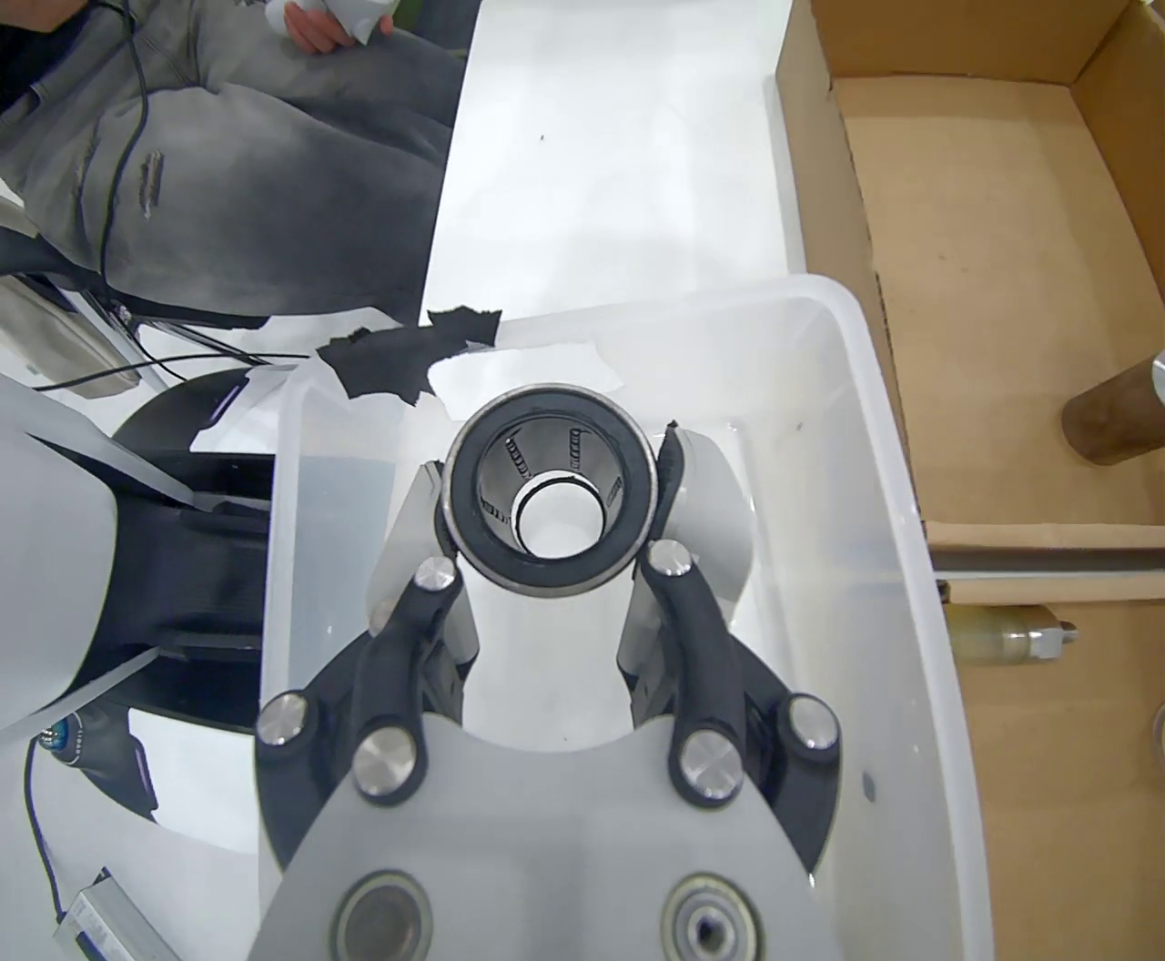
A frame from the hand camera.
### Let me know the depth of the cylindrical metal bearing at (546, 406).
The camera is 4.3 inches from the cylindrical metal bearing at (546, 406).

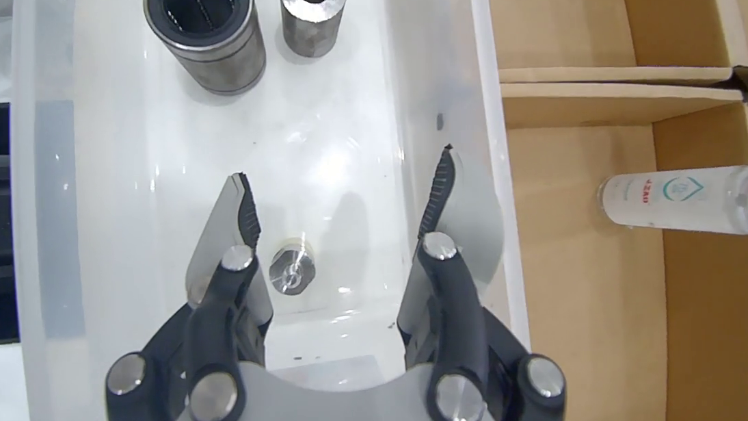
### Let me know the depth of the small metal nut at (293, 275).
The camera is 8.5 inches from the small metal nut at (293, 275).

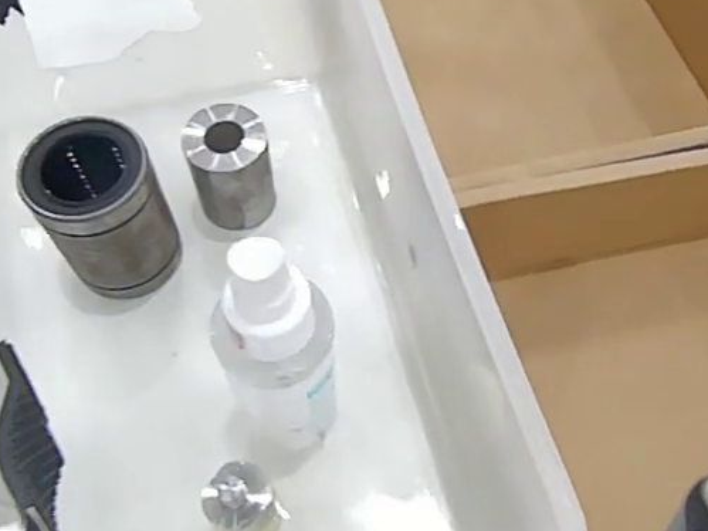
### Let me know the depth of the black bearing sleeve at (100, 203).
The camera is 10.4 inches from the black bearing sleeve at (100, 203).

